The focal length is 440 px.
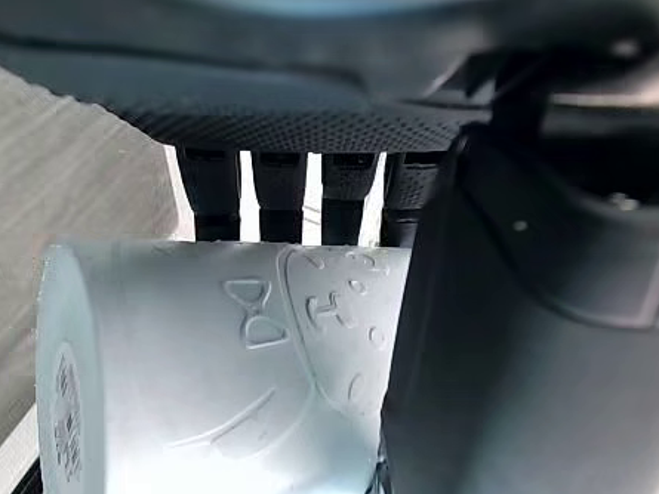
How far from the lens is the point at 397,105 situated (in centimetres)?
6.0

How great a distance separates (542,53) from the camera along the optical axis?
0.05m

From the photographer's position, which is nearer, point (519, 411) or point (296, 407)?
point (519, 411)

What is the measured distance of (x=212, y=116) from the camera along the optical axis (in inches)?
3.07

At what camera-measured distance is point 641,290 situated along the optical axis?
0.132ft

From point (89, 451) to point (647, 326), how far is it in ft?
0.26

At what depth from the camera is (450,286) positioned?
0.164 ft

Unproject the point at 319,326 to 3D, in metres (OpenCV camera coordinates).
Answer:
(-0.002, 0.016, 0.090)

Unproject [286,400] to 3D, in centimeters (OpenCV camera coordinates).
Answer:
(-0.8, 2.7, 7.7)

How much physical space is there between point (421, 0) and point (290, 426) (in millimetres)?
65

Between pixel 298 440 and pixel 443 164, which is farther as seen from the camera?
pixel 298 440

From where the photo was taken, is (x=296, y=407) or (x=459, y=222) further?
(x=296, y=407)

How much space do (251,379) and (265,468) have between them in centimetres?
1.5

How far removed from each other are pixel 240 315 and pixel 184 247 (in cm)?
2.0

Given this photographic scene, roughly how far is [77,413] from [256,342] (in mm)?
33

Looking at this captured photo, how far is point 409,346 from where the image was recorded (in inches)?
2.28

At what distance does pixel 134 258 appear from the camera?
8.0 cm

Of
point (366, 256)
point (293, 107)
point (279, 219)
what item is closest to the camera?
point (293, 107)

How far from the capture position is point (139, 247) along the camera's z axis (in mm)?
84

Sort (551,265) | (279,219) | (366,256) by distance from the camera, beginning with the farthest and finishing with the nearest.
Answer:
(279,219), (366,256), (551,265)

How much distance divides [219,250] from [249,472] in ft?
0.14

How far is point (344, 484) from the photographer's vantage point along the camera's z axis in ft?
0.26

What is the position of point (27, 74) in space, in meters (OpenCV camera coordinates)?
(-0.037, -0.021, 0.055)
